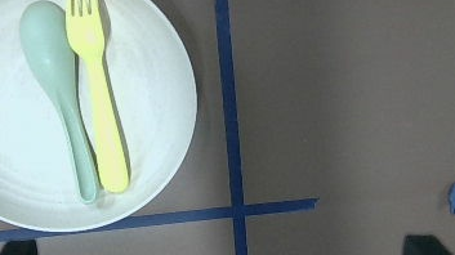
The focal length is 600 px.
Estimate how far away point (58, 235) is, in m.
0.480
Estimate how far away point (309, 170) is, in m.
0.463
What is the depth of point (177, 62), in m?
0.433
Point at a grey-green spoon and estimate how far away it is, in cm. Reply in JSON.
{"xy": [52, 59], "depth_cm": 41.5}
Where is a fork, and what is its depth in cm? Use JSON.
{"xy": [83, 19], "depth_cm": 40.3}
